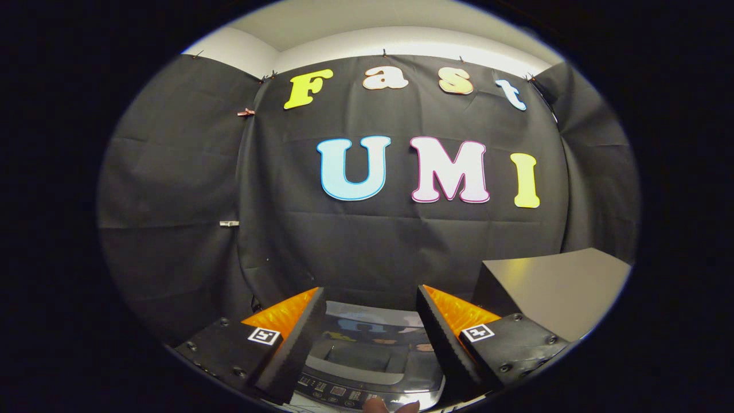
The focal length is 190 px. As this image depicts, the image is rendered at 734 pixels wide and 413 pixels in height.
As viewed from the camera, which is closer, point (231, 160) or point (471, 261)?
point (471, 261)

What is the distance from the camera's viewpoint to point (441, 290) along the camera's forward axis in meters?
0.730

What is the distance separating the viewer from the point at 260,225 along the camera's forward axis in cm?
85.0

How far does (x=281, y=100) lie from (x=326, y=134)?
0.465 m

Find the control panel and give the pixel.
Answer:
[344, 393]

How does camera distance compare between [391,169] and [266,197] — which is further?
[266,197]

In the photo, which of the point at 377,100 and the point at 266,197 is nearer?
the point at 377,100

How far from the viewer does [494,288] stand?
9.07 inches

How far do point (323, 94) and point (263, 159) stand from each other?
1.664 ft

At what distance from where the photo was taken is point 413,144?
74.0 cm

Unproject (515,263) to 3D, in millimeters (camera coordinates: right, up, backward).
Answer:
(279, -109, -273)

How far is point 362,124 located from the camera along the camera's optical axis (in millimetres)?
769

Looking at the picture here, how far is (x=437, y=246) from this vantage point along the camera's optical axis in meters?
0.737

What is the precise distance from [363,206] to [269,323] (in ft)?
2.318

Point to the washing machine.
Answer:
[373,367]

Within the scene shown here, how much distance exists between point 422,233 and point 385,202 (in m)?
0.210

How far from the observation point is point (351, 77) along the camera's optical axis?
0.760m

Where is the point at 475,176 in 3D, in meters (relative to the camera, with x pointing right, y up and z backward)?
(0.447, 0.189, -0.709)

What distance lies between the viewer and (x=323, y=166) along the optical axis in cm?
79.5

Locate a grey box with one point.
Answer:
(550,287)
